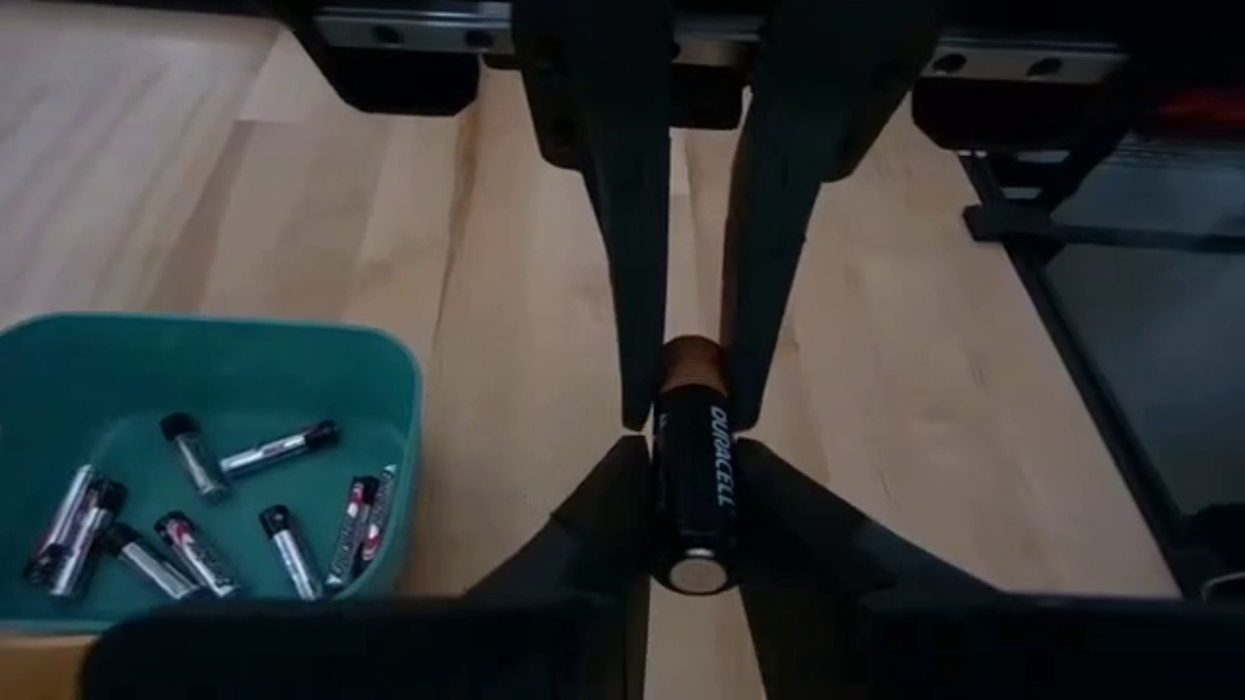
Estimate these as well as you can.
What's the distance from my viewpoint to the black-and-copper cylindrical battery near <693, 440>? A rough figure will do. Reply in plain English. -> Relative to the camera, the black-and-copper cylindrical battery near <693, 440> sits at a depth of 0.10 metres.
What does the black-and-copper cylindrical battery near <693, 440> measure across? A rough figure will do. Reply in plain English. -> The width of the black-and-copper cylindrical battery near <693, 440> is 0.01 metres.
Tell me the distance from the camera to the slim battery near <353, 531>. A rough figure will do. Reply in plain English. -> The z-distance from the camera to the slim battery near <353, 531> is 0.24 metres.
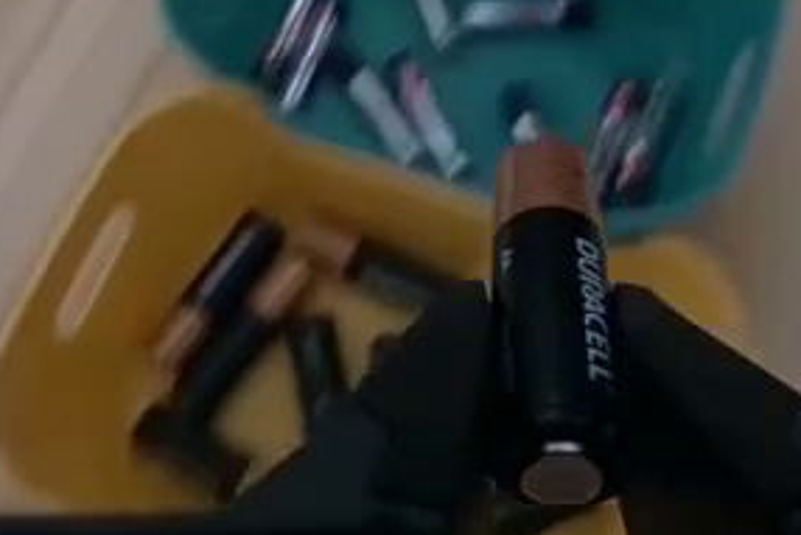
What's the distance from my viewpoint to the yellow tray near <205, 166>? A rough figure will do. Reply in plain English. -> Relative to the camera, the yellow tray near <205, 166> sits at a depth of 0.24 metres.
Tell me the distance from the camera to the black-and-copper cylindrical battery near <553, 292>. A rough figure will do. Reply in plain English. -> The z-distance from the camera to the black-and-copper cylindrical battery near <553, 292> is 0.10 metres.
